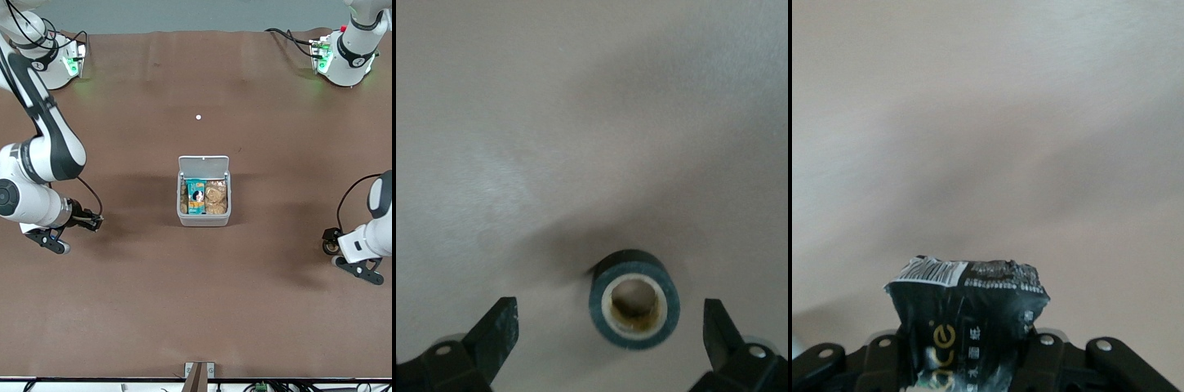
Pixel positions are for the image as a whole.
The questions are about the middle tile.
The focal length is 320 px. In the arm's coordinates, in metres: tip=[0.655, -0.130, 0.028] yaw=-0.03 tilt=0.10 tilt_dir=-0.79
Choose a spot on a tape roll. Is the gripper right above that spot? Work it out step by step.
Tape roll: pixel (635, 300)
Where the gripper would land: (610, 307)
Gap right in the picture: about 0.016 m
Gap up in the picture: about -0.005 m, ignoring height (the point only appears above the landing spot because of the viewpoint)
Picture right, in the arm's axes = (cos(yaw), sin(yaw)) = (cos(-0.03), sin(-0.03)) = (1.000, -0.030)
Picture up, in the arm's axes = (-sin(yaw), cos(yaw)) = (0.030, 1.000)
Move = gap right * picture right + gap up * picture up = 0.016 * (1.000, -0.030) + (-0.005) * (0.030, 1.000) = (0.016, -0.005) m
New position = tip + move = (0.655, -0.130) + (0.016, -0.005) = (0.671, -0.135) m
Length of the move = sqrt(0.016^2 + (-0.005)^2) = 0.017 m
Lined up (within 0.02 m)? 0.017 < 0.02, so yes
